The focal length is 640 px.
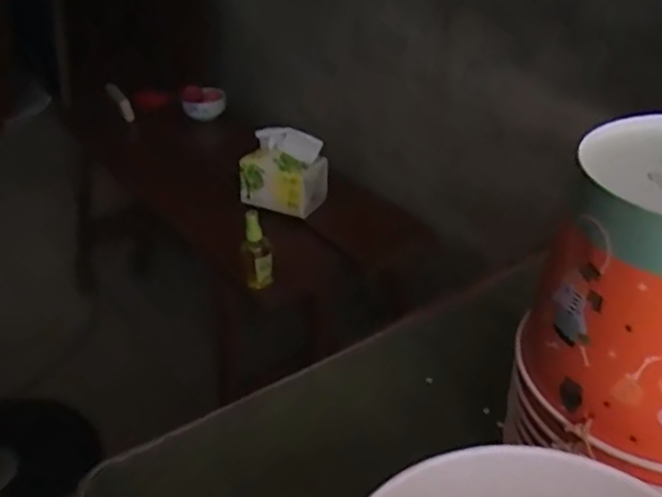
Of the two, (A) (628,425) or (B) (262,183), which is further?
(B) (262,183)

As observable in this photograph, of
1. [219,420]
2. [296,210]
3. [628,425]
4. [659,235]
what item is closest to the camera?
[659,235]

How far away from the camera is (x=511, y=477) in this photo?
285 millimetres

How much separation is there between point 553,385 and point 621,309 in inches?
2.87

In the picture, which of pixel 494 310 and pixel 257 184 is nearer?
pixel 494 310

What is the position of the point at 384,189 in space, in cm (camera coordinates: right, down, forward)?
(12.8, -14.1, 153.2)

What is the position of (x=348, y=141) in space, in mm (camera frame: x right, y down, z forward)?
(45, -269, 1609)

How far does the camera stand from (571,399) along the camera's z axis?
1.185 feet

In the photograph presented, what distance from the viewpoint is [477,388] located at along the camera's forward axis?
601 millimetres

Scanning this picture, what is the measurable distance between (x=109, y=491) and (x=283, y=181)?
0.691m

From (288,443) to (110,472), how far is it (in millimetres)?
149

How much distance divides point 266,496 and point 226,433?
7.7 cm

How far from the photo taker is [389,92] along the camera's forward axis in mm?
1481

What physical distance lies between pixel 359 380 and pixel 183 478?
0.165 metres

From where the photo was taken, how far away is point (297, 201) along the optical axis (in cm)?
109.0

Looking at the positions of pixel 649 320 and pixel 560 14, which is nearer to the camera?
pixel 649 320

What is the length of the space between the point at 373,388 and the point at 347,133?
3.649 ft

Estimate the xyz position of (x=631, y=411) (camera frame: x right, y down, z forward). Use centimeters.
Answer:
(15.4, 8.4, 33.0)

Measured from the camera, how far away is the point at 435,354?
22.89 inches

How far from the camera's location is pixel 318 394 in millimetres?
540

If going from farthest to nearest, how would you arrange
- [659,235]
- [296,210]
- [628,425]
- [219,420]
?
[296,210]
[219,420]
[628,425]
[659,235]

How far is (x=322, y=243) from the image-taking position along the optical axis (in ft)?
3.377

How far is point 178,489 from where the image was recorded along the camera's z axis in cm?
48.8
